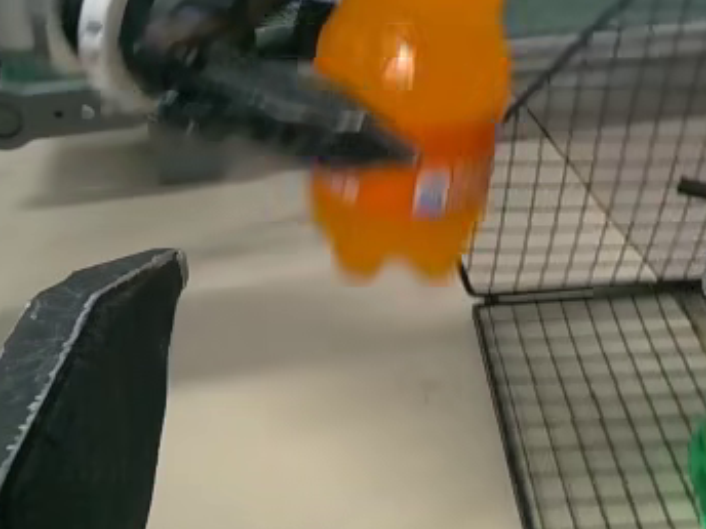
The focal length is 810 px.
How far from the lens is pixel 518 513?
313 millimetres

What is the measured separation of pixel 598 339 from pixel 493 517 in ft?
0.356

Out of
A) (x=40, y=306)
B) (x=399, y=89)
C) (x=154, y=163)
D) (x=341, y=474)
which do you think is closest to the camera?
(x=40, y=306)

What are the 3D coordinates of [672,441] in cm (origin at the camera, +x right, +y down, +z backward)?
(13.2, 7.3, -33.5)

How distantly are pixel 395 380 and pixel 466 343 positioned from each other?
41 millimetres

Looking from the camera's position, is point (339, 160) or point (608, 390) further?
point (608, 390)

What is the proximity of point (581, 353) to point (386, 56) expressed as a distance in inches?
7.78

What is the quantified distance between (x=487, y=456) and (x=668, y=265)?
15.9cm

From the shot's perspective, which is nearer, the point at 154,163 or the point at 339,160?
the point at 339,160

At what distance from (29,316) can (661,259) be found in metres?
0.396

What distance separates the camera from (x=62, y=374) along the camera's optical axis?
0.226ft

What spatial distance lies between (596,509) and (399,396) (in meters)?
0.093

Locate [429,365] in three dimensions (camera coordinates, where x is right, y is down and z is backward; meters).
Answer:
(0.035, 0.046, -0.369)

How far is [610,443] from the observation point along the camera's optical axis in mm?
335

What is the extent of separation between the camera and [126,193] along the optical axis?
0.480m

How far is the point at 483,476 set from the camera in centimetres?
32.5

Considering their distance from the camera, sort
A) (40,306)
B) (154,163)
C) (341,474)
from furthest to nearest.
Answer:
(154,163) > (341,474) > (40,306)

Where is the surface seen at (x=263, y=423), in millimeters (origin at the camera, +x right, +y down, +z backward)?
(-37, 67, -349)

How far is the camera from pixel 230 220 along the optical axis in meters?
0.457

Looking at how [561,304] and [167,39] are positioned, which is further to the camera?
[561,304]

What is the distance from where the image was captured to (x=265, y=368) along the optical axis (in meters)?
0.372

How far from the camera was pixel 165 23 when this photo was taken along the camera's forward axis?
0.860ft

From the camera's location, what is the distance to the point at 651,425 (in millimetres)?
341
